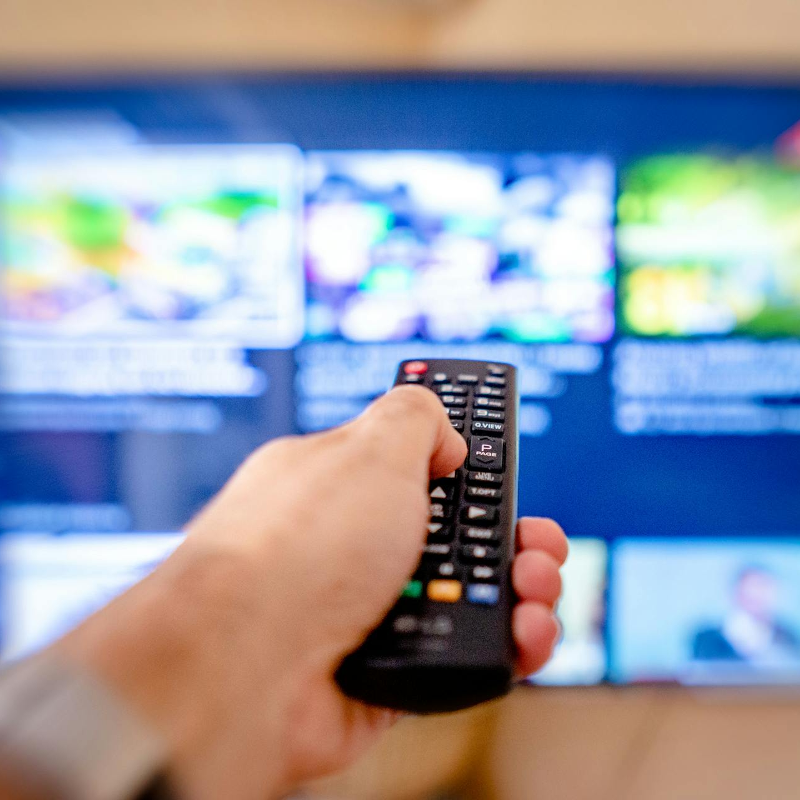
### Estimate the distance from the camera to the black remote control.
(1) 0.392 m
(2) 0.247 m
2

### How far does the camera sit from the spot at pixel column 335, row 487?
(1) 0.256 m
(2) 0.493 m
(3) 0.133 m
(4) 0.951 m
1

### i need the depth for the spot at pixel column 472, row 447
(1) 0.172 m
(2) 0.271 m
2

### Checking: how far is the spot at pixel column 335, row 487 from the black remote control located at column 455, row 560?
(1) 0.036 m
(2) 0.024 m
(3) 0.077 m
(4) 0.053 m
4

